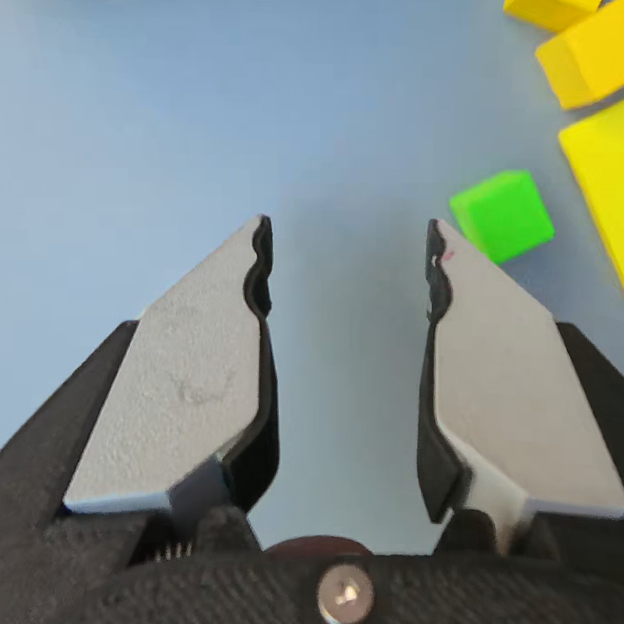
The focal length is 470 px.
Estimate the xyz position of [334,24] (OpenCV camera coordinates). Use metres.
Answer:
(0.009, -0.106, 0.164)

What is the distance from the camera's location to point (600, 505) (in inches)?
2.43

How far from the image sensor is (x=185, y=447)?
7.3 centimetres

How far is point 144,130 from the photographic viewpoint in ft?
0.585

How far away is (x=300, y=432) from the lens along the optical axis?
0.211 m

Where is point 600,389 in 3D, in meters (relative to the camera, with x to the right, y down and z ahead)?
(0.048, 0.013, 0.076)

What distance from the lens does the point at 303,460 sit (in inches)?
8.45

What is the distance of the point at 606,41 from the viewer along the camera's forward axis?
0.459 ft

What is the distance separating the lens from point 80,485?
70 millimetres

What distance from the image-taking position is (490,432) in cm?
7.2

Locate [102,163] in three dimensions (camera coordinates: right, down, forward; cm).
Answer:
(-7.9, -5.8, 18.2)

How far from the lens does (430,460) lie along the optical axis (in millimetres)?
75
